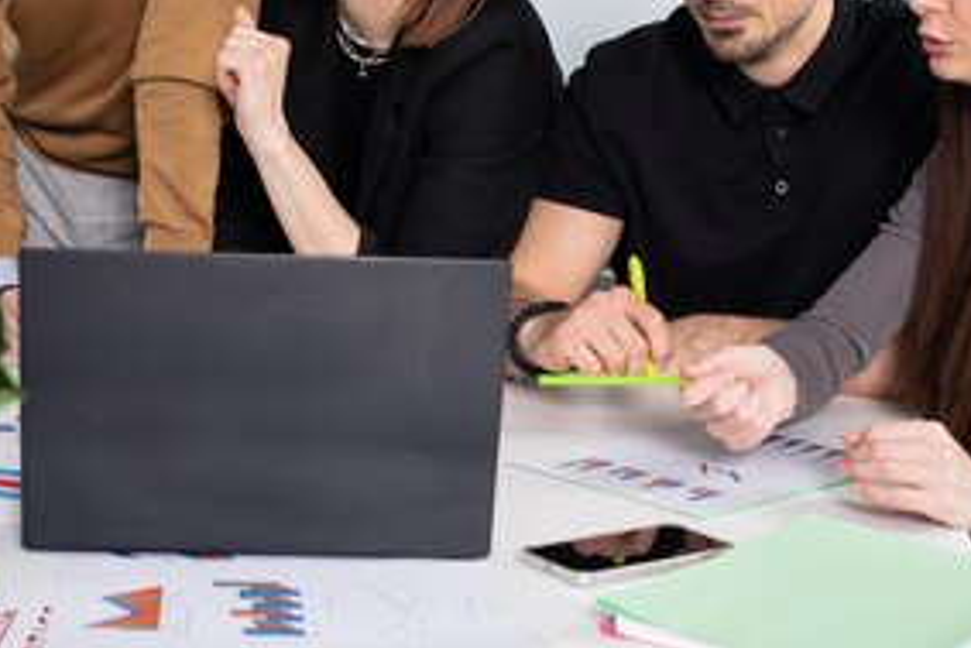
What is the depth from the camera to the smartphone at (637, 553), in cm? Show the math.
Edges: (543, 569), (724, 540)
Real size across the line of sight ≈ 12.5 cm
Apparent size = √((724 - 543)² + (569 - 540)²) = 183 px
Focal length ≈ 1860 px
Depth = focal length × real size / apparent size = 1860 × 12.5 / 183 = 127.0 cm
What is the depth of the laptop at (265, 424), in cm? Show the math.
Edges: (19, 397), (504, 409)
Real size across the line of sight ≈ 32.3 cm
Apparent size = √((504 - 19)² + (409 - 397)²) = 485 px
Depth = focal length × real size / apparent size = 1860 × 32.3 / 485 = 123.9 cm
